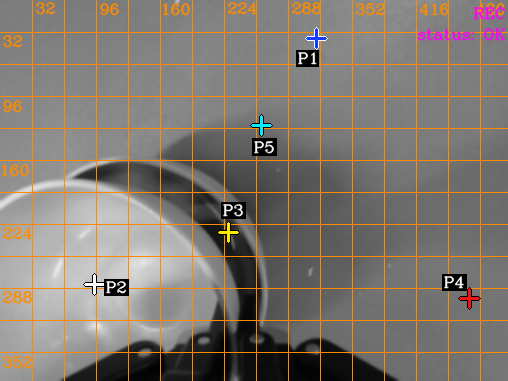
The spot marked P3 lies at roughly 18.6 cm from the camera.
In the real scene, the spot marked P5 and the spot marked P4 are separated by 16.0 cm, point to point.
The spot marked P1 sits 17.7 cm from the camera.
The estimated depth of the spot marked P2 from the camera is 17.8 cm.
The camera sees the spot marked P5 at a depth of 19.4 cm.
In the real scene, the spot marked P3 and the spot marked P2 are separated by 7.5 cm, point to point.
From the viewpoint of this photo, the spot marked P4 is 19.6 cm away.
